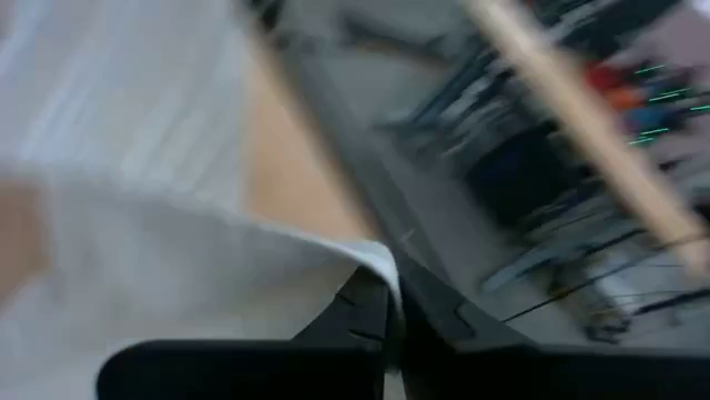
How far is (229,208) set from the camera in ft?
1.436

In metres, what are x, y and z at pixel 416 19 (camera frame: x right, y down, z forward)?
(0.629, -1.921, 3.767)

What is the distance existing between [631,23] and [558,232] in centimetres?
168.3

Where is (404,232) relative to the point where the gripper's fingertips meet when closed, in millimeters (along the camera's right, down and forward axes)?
(250, 150, 1869)

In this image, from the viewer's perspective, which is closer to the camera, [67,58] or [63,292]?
[63,292]

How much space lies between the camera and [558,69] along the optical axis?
2135 millimetres

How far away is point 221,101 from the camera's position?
0.523 meters

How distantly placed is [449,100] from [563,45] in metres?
0.856

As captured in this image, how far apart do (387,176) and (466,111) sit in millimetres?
1296

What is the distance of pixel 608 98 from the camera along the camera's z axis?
259.1 cm

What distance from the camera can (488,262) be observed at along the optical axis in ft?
7.450

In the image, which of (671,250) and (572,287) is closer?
(671,250)

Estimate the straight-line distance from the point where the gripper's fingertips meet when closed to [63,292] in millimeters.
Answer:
323

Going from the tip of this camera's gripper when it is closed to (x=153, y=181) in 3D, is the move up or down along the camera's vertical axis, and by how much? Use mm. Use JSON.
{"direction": "up", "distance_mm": 41}

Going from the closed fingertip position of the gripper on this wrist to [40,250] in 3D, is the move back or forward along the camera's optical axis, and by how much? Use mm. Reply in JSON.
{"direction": "forward", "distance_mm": 202}

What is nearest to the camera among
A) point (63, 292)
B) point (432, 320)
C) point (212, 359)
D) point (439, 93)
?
point (212, 359)

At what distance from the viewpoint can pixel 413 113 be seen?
2594 mm

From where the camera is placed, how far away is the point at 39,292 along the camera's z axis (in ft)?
0.963

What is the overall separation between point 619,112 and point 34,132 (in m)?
3.185

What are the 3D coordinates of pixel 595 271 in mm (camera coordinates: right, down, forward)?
(1733, 505, 2590)

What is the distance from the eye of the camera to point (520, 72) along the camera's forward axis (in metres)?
1.707

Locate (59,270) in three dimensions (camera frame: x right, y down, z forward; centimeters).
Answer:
(-25.6, 5.9, 30.6)

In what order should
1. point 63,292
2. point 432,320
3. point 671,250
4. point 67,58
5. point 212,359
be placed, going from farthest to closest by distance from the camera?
point 671,250, point 67,58, point 63,292, point 432,320, point 212,359

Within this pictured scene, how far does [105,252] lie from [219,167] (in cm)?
17.9

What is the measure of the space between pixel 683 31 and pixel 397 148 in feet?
7.977

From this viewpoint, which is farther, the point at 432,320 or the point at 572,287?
the point at 572,287

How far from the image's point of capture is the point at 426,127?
9.126 ft
